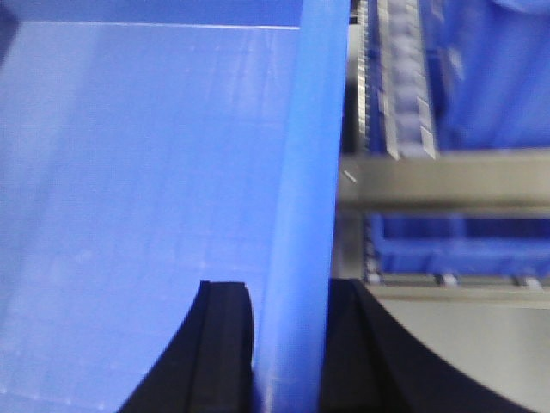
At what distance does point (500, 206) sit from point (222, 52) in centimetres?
26.1

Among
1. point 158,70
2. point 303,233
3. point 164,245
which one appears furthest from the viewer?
point 158,70

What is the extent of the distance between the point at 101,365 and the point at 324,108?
20.9 cm

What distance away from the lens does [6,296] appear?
23.8 cm

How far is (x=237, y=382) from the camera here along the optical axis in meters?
0.07

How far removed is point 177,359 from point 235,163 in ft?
0.69

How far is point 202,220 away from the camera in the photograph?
0.27 metres

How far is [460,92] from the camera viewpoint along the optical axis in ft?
1.11

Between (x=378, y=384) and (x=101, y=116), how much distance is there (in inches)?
11.50

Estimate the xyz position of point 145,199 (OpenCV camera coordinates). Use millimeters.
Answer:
(-86, 6, 276)

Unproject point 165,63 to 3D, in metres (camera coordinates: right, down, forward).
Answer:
(-0.085, -0.096, 0.324)

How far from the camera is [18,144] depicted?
0.32 m

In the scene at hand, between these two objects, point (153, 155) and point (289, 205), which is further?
point (153, 155)

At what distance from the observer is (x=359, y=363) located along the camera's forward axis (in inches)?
3.30

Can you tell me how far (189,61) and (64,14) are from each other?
0.12 m

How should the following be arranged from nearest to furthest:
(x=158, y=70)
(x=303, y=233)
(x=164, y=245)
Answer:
(x=303, y=233), (x=164, y=245), (x=158, y=70)

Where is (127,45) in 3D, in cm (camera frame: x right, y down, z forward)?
(-11.8, -11.4, 33.5)

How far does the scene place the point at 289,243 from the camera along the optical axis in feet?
0.37

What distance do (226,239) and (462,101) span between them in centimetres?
22.4

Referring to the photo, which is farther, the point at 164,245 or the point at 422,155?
the point at 422,155

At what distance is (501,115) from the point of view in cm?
33.8

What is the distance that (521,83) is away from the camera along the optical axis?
300mm
